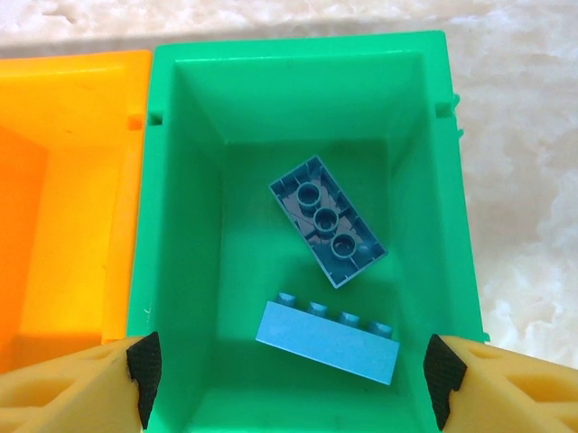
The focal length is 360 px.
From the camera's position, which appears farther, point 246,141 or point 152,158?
point 246,141

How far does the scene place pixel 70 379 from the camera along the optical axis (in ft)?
0.23

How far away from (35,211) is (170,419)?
6.53 inches

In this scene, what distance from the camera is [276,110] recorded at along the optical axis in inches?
7.45

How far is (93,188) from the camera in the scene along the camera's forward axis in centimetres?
22.4

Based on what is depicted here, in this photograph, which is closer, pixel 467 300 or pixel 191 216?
pixel 467 300

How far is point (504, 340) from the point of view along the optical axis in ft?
0.61

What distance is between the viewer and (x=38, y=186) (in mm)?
225

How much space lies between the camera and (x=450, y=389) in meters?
0.08

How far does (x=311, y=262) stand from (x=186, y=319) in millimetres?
76

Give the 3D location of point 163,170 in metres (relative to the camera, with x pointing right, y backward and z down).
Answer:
(-0.049, -0.138, -0.020)

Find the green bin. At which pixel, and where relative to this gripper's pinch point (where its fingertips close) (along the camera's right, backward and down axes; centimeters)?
(298, 50), offset (0.3, -5.5, -10.7)

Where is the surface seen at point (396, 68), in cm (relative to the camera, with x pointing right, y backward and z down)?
(4.6, -15.3, -6.6)

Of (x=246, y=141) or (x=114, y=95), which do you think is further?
(x=246, y=141)

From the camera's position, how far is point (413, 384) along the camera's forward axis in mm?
161

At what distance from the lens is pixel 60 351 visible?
0.672ft

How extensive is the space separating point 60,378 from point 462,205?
12.6 centimetres

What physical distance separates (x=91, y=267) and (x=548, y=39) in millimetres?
312
